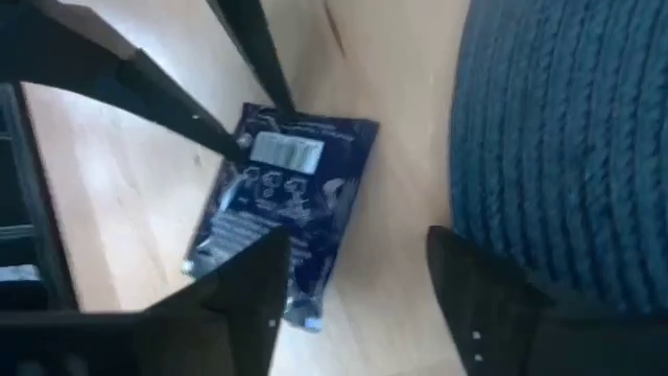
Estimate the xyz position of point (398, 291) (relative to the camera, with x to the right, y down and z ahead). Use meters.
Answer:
(0.022, 0.035, 0.113)

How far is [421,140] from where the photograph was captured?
10.9 centimetres

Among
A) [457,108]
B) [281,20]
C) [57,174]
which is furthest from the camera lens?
[57,174]

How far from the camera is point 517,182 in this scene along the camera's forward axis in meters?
0.093

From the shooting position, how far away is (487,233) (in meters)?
0.097

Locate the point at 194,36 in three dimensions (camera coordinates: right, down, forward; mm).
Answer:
(-66, -72, 159)

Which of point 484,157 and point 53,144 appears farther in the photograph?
point 53,144

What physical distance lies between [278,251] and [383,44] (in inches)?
3.05

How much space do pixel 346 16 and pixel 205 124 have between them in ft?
0.209

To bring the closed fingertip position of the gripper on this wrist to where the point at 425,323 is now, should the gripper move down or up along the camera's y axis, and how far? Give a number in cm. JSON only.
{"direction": "down", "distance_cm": 2.5}

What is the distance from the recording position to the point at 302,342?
0.132 m

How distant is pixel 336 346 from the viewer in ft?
0.409

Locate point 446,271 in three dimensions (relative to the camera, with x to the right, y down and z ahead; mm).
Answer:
(31, 23, 93)

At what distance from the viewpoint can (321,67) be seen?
0.125m

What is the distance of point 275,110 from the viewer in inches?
5.28

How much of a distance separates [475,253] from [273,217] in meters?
0.077

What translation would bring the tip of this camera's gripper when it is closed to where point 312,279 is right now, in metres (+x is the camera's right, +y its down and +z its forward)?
(-0.018, 0.015, 0.014)

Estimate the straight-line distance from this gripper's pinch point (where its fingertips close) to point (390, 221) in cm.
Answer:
1.2

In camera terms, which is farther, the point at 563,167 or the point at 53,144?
the point at 53,144

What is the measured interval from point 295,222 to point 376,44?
0.070 m

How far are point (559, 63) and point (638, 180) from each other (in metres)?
0.035

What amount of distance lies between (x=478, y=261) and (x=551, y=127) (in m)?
0.042

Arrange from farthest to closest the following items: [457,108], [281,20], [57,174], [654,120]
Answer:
1. [57,174]
2. [281,20]
3. [457,108]
4. [654,120]

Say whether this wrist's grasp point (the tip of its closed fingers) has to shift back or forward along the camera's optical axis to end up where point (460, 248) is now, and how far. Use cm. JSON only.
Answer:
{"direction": "back", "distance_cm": 2.4}

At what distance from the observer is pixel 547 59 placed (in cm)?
8.9

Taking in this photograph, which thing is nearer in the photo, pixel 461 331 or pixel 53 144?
pixel 461 331

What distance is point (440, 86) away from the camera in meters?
0.106
